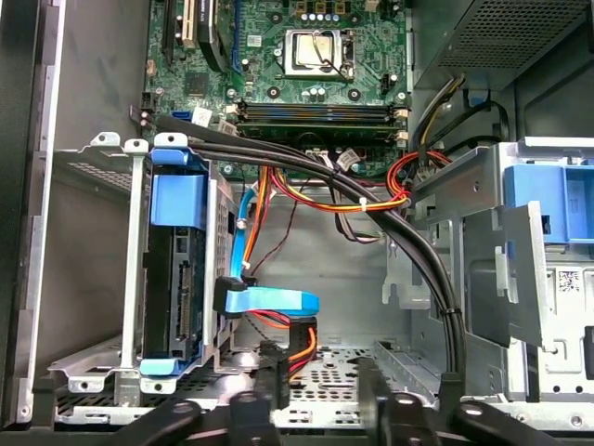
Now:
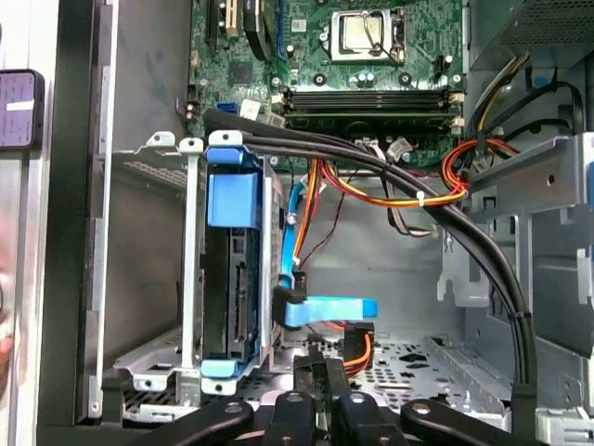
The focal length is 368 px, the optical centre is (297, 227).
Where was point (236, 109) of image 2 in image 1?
[190, 117]
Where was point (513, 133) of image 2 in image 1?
[453, 147]
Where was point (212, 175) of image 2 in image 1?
[156, 175]
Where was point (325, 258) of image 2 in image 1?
[277, 265]
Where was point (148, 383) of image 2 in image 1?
[84, 384]
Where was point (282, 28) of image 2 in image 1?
[238, 42]
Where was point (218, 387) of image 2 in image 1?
[158, 387]
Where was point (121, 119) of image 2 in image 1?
[68, 121]
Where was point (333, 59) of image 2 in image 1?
[287, 73]
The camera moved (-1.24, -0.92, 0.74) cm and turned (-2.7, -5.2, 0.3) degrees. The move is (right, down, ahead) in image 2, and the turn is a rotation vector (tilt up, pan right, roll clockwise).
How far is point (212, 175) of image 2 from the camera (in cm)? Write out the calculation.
In image 1: (156, 175)
Lens distortion: small
With the camera's turn undone = (156, 175) rotated by (2.7, 5.2, -0.3) degrees = (192, 160)
Disparity in x = 192 - 212 = -20 px
Pixels from centre = 192 - 297 = -105 px
Depth = (focal length · move right - pixels from centre · move ahead) / disparity = (368 · (-1.24) - (-105) · 0.74) / (-20) = (-456.32 - (-77.7)) / (-20) = -378.62 / (-20) = 18.9 cm
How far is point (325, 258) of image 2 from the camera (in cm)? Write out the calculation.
In image 1: (277, 265)
Lens distortion: small
With the camera's turn undone = (277, 265) rotated by (2.7, 5.2, -0.3) degrees = (311, 248)
Disparity in x = 311 - 325 = -14 px
Pixels from centre = 311 - 297 = 14 px
Depth = (focal length · move right - pixels from centre · move ahead) / disparity = (368 · (-1.24) - 14 · 0.74) / (-14) = (-456.32 - 10.36) / (-14) = -466.68 / (-14) = 33.3 cm
